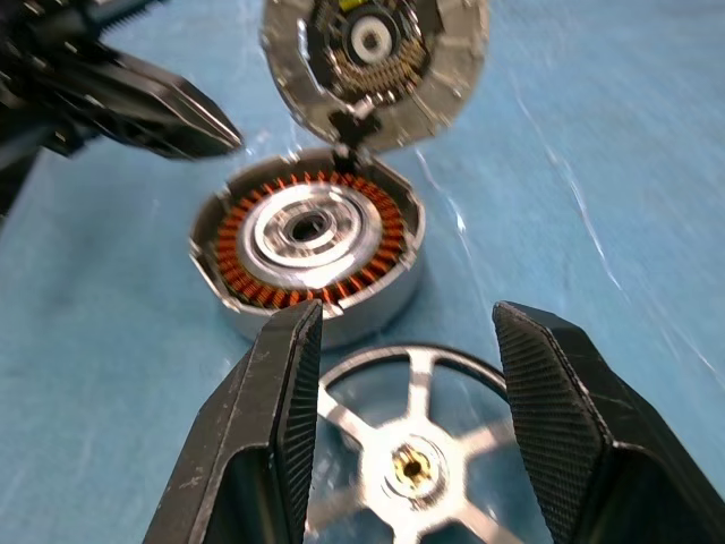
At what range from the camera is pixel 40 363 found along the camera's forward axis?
0.178 m

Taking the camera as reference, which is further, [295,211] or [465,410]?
[295,211]

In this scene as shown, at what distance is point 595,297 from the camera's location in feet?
0.603

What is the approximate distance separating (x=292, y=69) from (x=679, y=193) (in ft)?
0.636

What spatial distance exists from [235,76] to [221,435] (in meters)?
0.318

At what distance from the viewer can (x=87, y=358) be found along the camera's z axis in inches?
6.95

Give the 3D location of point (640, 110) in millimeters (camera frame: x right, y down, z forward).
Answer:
(169, -97, 263)

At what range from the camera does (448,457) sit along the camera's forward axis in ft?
0.400

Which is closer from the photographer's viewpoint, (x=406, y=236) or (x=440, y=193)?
(x=406, y=236)

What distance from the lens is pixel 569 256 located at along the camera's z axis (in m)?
0.198

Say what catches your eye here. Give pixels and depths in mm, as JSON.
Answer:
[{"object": "rotor", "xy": [415, 459], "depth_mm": 122}]

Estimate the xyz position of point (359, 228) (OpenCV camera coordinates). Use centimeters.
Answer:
(0.1, -1.8, 18.1)

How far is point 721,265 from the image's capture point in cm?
18.7

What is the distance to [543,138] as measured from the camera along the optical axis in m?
0.254

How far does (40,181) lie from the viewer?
260 millimetres

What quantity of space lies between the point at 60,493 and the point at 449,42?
0.695ft

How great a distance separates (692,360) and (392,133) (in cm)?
14.7

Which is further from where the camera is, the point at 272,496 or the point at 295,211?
the point at 295,211
